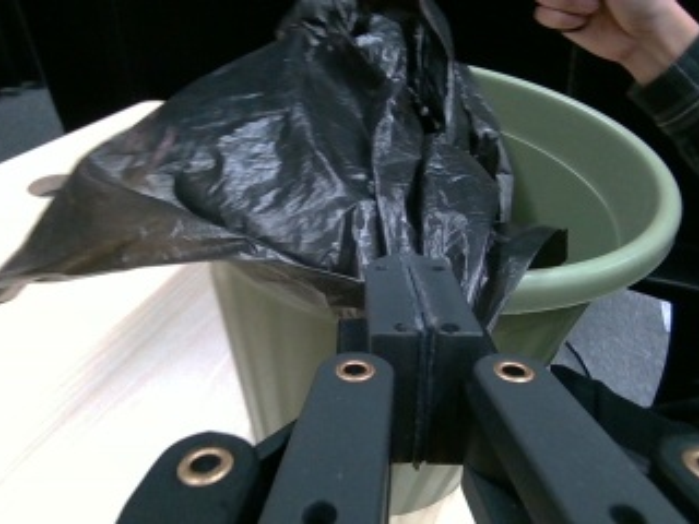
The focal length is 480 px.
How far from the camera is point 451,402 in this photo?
0.082m

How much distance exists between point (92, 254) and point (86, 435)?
8.31 inches

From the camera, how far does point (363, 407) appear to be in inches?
2.49

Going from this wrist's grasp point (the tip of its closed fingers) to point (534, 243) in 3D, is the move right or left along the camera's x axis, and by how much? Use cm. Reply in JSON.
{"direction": "right", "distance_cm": 4.2}

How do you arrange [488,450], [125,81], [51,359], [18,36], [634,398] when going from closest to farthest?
[488,450]
[51,359]
[634,398]
[125,81]
[18,36]

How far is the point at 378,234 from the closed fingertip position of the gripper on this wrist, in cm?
3.2

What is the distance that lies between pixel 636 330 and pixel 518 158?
130.8 cm

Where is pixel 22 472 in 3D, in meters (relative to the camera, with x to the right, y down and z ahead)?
(-0.187, 0.121, 0.276)

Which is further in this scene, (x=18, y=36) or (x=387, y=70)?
(x=18, y=36)

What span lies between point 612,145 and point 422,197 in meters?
0.136

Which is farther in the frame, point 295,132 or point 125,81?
point 125,81

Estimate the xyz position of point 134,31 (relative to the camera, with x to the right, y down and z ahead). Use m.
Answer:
(-0.677, -0.726, 1.503)

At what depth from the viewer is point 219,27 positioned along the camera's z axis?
4.764 ft

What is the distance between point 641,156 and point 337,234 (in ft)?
0.513

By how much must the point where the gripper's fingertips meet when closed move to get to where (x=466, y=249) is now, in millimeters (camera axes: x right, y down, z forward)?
(22, -11, 26)

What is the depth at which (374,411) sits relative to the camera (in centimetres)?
6.2

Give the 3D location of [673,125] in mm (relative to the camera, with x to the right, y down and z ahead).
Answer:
(281, -118, 399)

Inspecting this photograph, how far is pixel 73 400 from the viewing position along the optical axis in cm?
31.4

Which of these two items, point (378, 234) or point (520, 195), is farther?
point (520, 195)

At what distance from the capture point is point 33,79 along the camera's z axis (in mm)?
2247

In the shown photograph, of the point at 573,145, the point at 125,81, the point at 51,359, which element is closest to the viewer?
the point at 573,145

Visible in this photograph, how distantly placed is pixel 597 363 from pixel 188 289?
1.175 meters

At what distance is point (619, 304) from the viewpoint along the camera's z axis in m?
1.420

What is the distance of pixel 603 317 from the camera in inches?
53.97

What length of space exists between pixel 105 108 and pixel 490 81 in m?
1.612

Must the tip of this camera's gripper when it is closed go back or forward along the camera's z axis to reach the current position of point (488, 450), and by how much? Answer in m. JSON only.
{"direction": "back", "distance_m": 0.043}

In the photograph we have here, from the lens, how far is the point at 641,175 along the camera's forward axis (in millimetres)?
203
